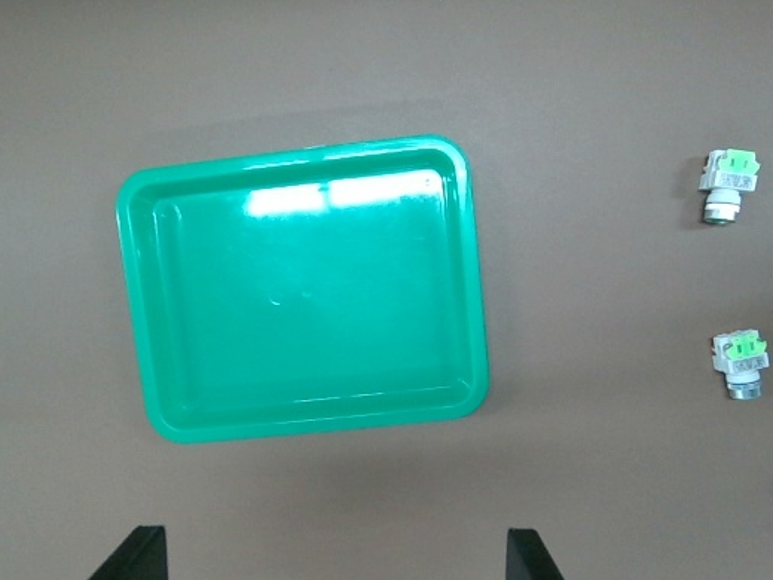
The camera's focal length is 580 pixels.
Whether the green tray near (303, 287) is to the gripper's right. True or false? false
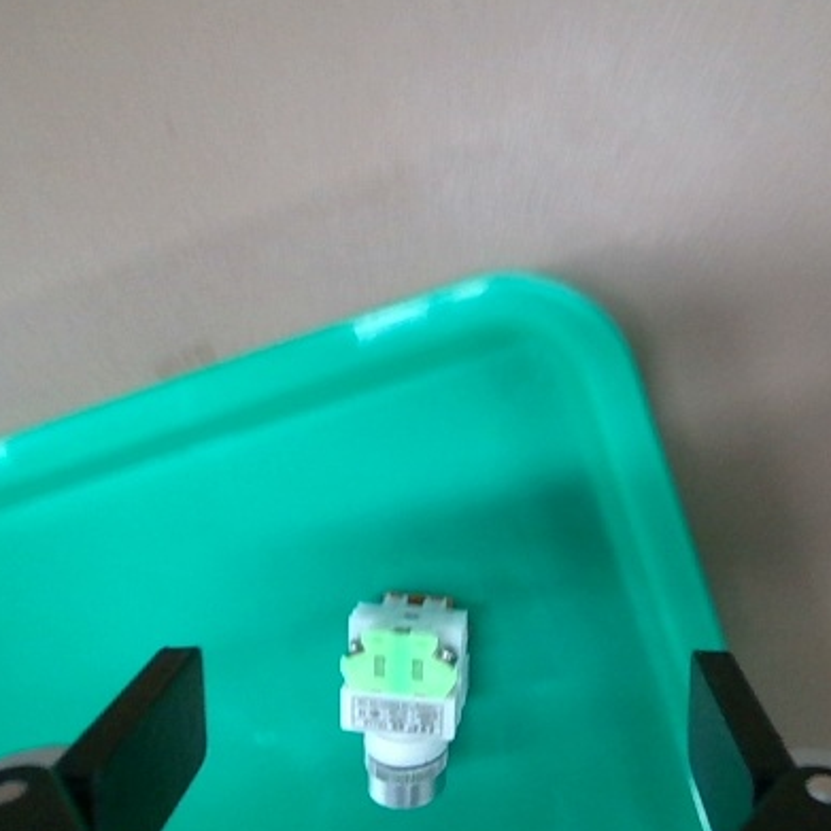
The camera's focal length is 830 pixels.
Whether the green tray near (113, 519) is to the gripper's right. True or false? false
